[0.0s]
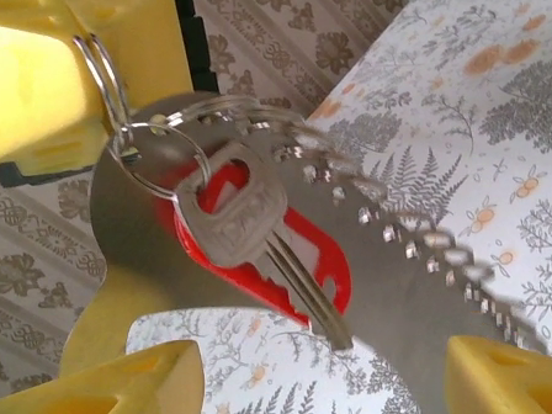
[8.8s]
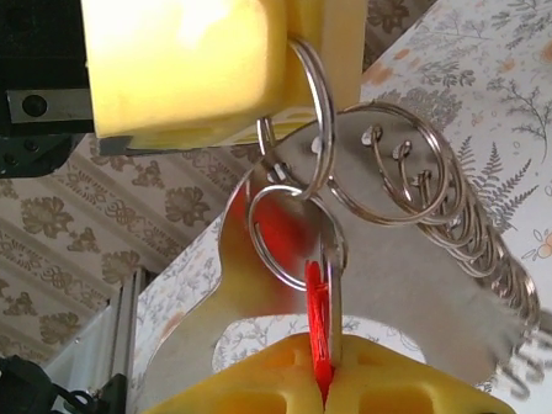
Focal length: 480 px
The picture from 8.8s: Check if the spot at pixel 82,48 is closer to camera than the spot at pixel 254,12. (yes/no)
no

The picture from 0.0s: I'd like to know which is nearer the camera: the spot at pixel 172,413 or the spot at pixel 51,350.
The spot at pixel 172,413 is closest.

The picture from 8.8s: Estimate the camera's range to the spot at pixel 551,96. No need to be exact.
It's roughly 360 mm from the lens.

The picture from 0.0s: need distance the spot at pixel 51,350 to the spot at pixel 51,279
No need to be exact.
It comes to 117 mm.

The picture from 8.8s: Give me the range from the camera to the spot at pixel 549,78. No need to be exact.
The spot at pixel 549,78 sits about 375 mm away.

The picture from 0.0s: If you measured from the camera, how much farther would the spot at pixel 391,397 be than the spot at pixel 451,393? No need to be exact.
Around 206 mm, I think.

